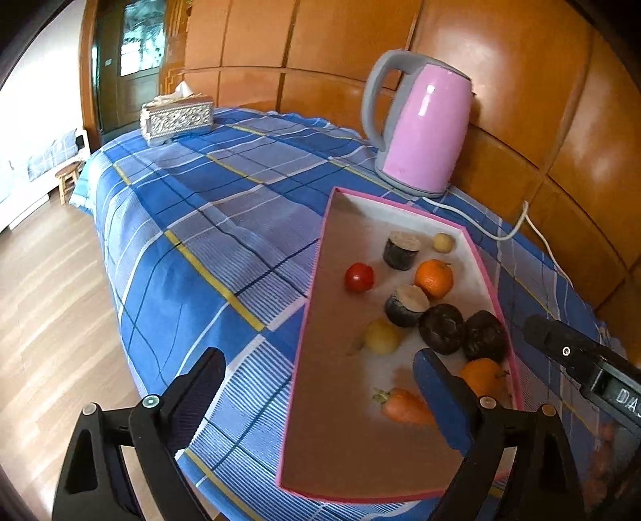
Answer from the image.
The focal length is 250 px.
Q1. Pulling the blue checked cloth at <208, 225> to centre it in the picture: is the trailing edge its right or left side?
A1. Left

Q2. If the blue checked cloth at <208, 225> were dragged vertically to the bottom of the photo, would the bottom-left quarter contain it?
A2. Yes

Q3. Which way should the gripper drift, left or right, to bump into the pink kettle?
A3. Right

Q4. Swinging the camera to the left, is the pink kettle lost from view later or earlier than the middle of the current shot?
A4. Earlier

